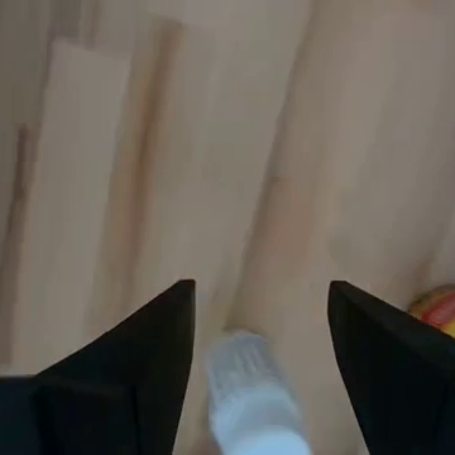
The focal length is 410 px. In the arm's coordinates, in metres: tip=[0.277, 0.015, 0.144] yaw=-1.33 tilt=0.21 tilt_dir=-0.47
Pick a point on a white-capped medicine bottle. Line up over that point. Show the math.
White-capped medicine bottle: pixel (248, 405)
Spot straight below the gripper: (213, 216)
Offset right in the image ≈ 0.011 m
Offset up in the image ≈ -0.091 m
Image right, in the arm's axes = (cos(yaw), sin(yaw)) = (cos(-1.33), sin(-1.33)) = (0.238, -0.971)
Image up, in the arm's axes = (-sin(yaw), cos(yaw)) = (0.971, 0.238)
Move = offset right · image right + offset up · image up = 0.011 · (0.238, -0.971) + (-0.091) · (0.971, 0.238) = (-0.086, -0.032) m
Goal = tip + move = (0.277, 0.015) + (-0.086, -0.032) = (0.191, -0.017) m
Distance to move = √((-0.086)² + (-0.032)²) = 0.092 m
Lined up before moving (within 0.02 m)? 0.092 ≥ 0.02, so no
